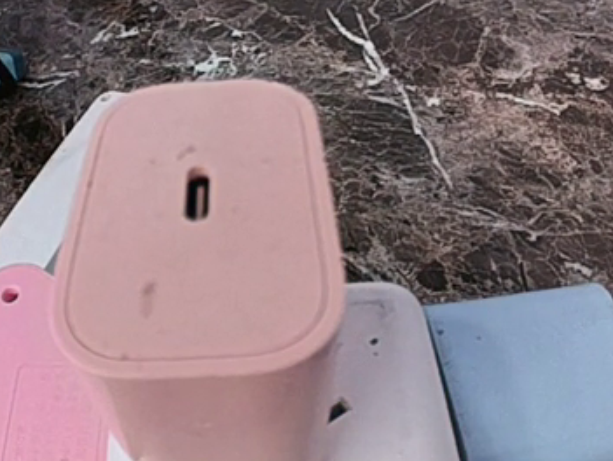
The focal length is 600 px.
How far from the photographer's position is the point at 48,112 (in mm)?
426

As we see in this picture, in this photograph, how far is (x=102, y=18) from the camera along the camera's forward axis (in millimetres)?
465

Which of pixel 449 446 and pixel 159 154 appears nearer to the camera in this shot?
pixel 159 154

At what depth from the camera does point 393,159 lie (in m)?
0.351

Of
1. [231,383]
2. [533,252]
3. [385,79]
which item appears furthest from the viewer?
[385,79]

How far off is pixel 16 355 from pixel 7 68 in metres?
0.355

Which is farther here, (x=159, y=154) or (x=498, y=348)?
(x=498, y=348)

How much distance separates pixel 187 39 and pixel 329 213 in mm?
405

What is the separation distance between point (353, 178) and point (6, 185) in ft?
0.834

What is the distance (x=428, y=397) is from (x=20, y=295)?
0.134 meters

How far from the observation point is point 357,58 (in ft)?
1.280

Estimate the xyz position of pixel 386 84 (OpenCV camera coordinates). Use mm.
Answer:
(52, -94, 376)

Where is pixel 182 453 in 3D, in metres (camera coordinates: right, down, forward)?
(-0.013, 0.024, 0.062)

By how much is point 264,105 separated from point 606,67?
36.1 centimetres

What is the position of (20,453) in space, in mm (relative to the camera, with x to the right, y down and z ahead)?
(-74, 58, 136)

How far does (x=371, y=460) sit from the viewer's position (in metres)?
0.082

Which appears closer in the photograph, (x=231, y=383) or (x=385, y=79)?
(x=231, y=383)

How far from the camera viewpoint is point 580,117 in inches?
13.37

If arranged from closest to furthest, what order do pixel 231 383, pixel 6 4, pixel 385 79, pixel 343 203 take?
pixel 231 383
pixel 343 203
pixel 385 79
pixel 6 4

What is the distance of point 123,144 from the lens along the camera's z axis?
0.065 metres

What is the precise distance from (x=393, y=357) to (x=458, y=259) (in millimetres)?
233

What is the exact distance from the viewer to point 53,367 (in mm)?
153

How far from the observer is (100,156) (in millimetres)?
64
